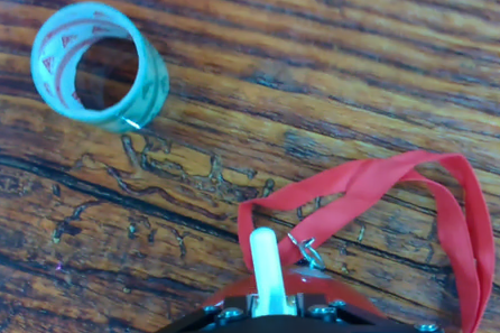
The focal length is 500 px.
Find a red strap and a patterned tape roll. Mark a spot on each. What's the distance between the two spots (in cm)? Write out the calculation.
Red strap: at (362, 178), depth ≈ 40.9 cm
Patterned tape roll: at (86, 22), depth ≈ 40.0 cm
Gap across the image ≈ 25.1 cm
Depth gap = 40.9 − 40.0 = 0.9 cm
Total distance = √(gap across the image² + depth gap²) = √(25.1² + 0.9²) = 25.1 cm
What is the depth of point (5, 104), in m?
0.440
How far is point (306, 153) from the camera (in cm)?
42.5
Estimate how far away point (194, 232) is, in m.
0.426
